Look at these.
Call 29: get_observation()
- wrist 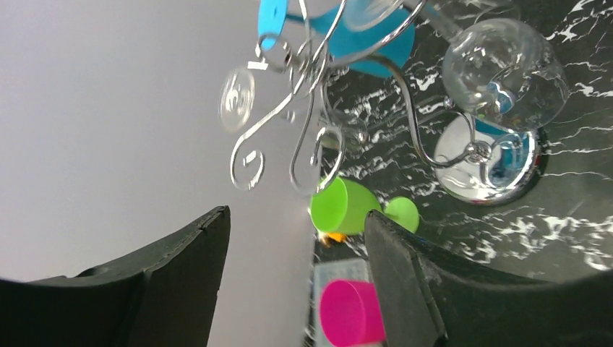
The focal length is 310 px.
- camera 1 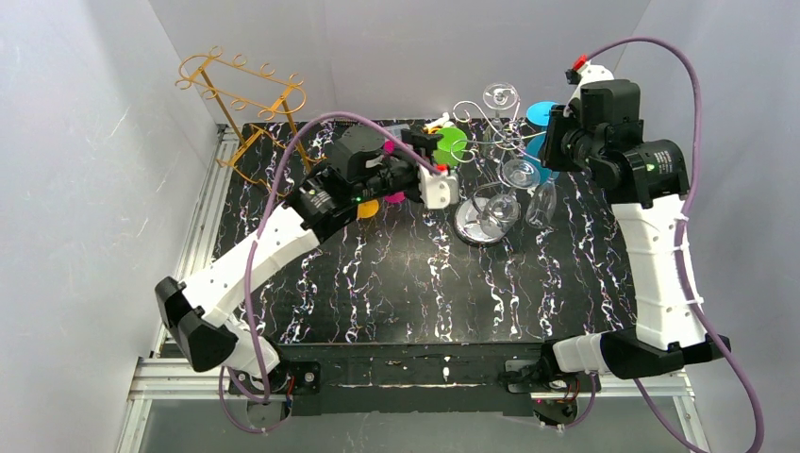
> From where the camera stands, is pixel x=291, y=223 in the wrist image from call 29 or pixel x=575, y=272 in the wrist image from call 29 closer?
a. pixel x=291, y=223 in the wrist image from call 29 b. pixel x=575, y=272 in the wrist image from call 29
b.
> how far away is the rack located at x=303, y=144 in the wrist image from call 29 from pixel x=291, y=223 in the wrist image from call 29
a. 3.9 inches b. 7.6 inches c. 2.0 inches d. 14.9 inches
b.
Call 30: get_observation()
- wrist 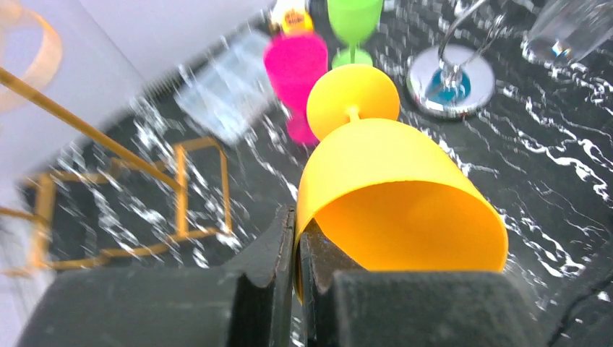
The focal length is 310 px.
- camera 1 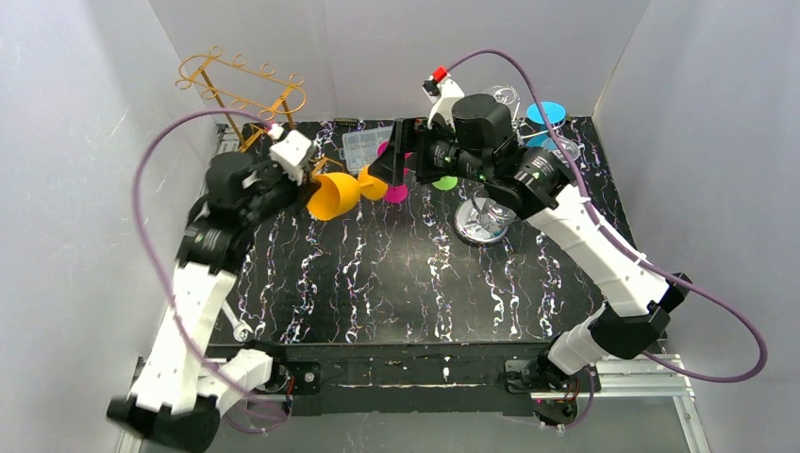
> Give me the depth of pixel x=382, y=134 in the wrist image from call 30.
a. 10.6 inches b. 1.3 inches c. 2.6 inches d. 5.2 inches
d.
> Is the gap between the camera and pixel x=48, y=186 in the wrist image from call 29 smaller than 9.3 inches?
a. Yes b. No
b.
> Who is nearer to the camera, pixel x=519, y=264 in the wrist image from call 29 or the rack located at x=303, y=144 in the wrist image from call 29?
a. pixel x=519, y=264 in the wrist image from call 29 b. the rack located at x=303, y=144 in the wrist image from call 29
a.
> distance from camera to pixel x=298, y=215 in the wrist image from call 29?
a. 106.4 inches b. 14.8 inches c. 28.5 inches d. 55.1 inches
c.
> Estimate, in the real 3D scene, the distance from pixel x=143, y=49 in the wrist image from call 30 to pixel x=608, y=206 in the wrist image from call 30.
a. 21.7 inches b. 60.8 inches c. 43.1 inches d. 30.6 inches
d.
